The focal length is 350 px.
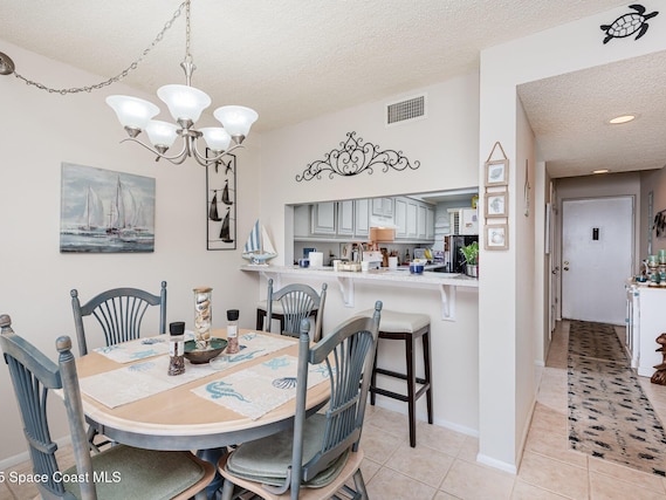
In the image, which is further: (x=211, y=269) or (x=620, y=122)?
(x=211, y=269)

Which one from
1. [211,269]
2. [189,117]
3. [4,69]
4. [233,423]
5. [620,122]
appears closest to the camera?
[233,423]

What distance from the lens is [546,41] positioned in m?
1.83

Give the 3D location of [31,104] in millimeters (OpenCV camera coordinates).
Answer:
(-1855, -892, 2147)

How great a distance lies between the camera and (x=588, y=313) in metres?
5.58

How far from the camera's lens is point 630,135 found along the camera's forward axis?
2.69 meters

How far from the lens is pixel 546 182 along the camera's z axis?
3.87m

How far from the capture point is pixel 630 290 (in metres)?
3.74

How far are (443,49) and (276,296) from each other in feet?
6.15

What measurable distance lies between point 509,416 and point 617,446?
872 millimetres

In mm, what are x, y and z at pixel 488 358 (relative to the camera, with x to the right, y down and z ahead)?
(925, 646, 2050)

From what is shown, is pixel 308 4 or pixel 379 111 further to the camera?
pixel 379 111

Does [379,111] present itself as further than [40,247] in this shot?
Yes

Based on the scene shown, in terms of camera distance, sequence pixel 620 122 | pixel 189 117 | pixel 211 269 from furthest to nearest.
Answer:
pixel 211 269
pixel 620 122
pixel 189 117

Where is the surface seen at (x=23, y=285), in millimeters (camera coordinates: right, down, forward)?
(-1872, 213, 2118)

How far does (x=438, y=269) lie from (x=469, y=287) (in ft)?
2.95

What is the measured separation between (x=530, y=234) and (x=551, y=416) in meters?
1.38

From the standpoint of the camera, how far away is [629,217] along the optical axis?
5175 millimetres

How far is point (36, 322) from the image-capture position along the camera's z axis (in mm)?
2177

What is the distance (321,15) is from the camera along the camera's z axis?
5.85ft

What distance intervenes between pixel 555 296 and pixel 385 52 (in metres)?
5.09

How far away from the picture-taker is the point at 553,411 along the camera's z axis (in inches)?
106

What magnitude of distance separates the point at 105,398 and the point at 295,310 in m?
1.32
